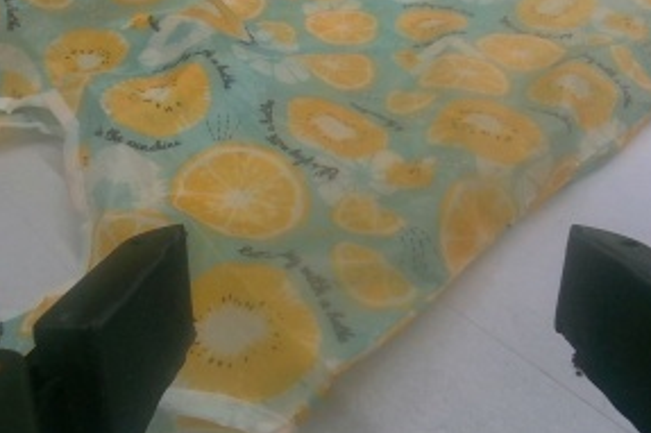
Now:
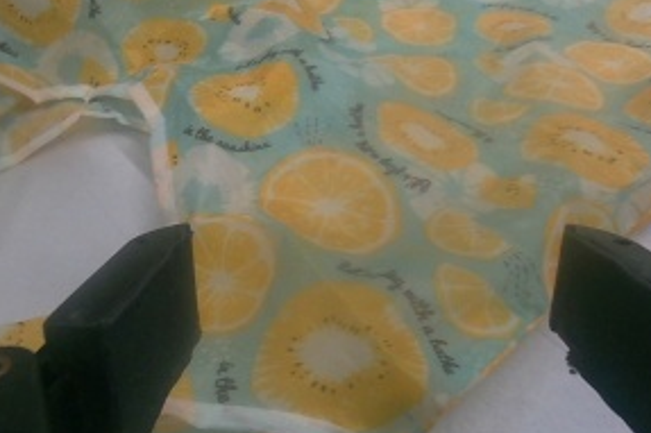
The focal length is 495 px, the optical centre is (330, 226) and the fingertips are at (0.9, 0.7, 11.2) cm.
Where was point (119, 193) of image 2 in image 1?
[40, 200]
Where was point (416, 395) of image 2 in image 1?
[307, 362]
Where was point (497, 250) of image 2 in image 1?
[395, 227]
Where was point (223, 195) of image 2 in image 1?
[133, 193]
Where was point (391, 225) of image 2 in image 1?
[298, 212]
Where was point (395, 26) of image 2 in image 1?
[319, 27]
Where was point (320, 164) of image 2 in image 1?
[231, 158]
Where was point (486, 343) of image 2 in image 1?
[384, 313]
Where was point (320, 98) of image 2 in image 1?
[232, 96]
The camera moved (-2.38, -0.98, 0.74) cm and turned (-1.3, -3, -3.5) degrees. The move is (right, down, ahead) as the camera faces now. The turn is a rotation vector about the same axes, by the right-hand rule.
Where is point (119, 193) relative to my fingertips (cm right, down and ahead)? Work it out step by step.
In image 1: (40, 200)
Lens distortion: small
Corrected for the turn = (40, 200) rotated by (1.3, 3, 3.5) degrees = (76, 173)
Parallax in x = 76 - 119 = -43 px
Pixels from centre = 76 - 330 = -254 px
Depth = (focal length * move right - pixels from centre * move ahead) / parallax = (495 * (-2.38) - (-254) * 0.74) / (-43) = (-1178.1 - (-187.96)) / (-43) = -990.14 / (-43) = 23.0 cm
Right of the camera = (x - centre x) * depth / focal length = (119 - 330) * 23.0 / 495 = -9.8 cm
Down from the camera = (y - centre y) * depth / focal length = (193 - 226) * 23.0 / 495 = -1.5 cm
From the fingertips = (right, down, depth) - fingertips = (-9.8, -1.5, 23.0) - (0.9, 0.7, 11.2) = (-10.7, -2.2, 11.8) cm
Between the fingers? no
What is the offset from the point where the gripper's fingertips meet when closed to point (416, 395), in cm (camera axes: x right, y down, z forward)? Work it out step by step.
In image 1: (307, 362)
Lens distortion: small
Corrected for the turn = (307, 362) rotated by (1.3, 3, 3.5) degrees = (325, 349)
Parallax in x = 325 - 416 = -91 px
Pixels from centre = 325 - 330 = -5 px
Depth = (focal length * move right - pixels from centre * move ahead) / parallax = (495 * (-2.38) - (-5) * 0.74) / (-91) = (-1178.1 - (-3.7)) / (-91) = -1174.4 / (-91) = 12.9 cm
Right of the camera = (x - centre x) * depth / focal length = (416 - 330) * 12.9 / 495 = 2.2 cm
Down from the camera = (y - centre y) * depth / focal length = (395 - 226) * 12.9 / 495 = 4.4 cm
From the fingertips = (right, down, depth) - fingertips = (2.2, 4.4, 12.9) - (0.9, 0.7, 11.2) = (1.3, 3.7, 1.7) cm
Between the fingers? no
